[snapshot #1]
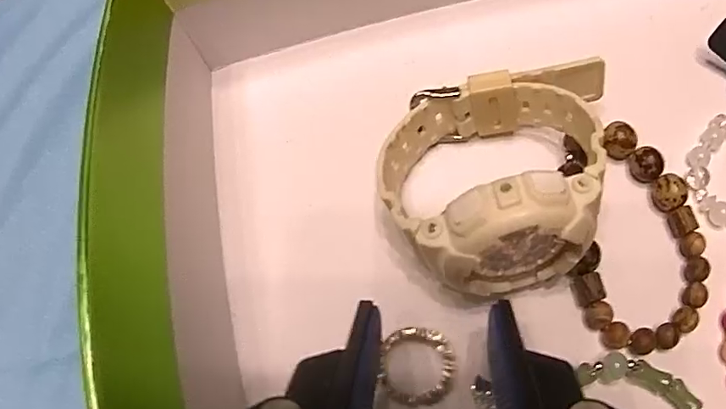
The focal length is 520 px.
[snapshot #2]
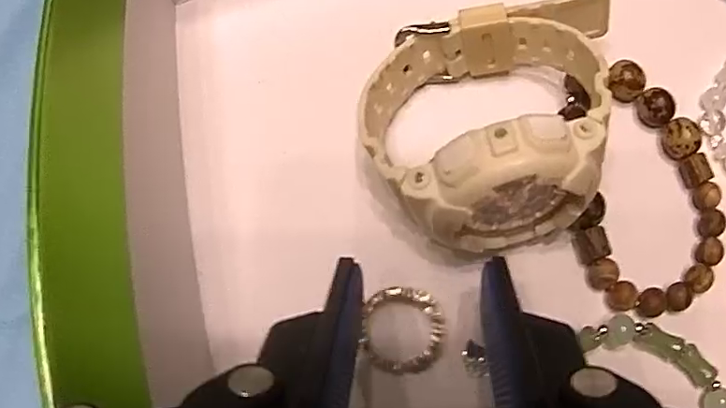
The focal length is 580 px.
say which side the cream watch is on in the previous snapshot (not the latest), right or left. right
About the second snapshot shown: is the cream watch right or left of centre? right
